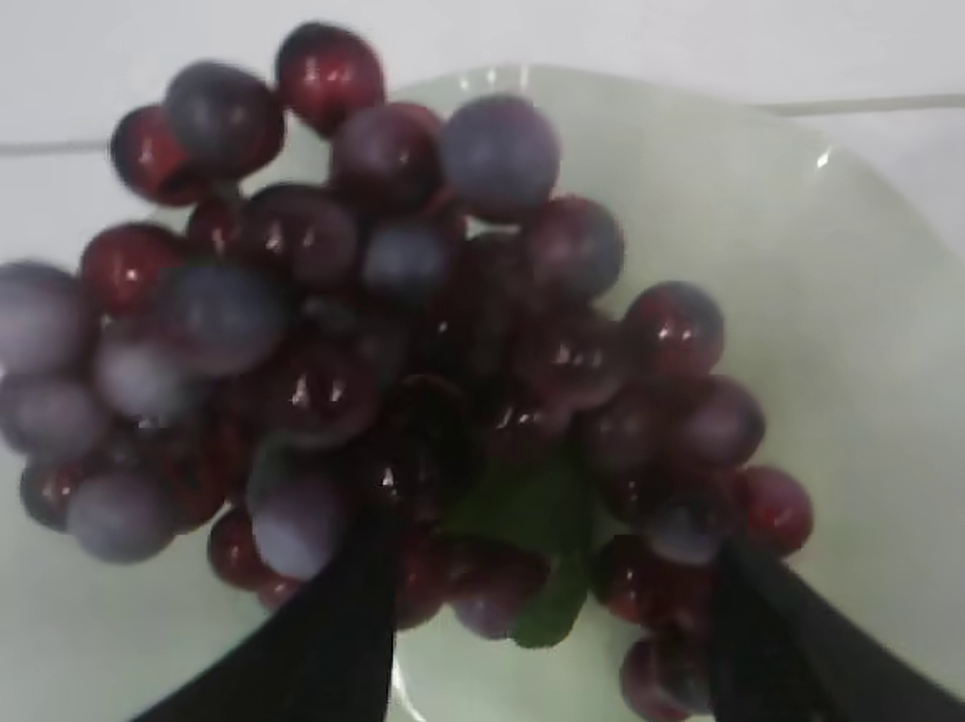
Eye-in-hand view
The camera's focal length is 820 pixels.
1. my fingertips and the green plate at (903, 386): how far apart?
A) 2.4 in B) 4.1 in C) 1.4 in
B)
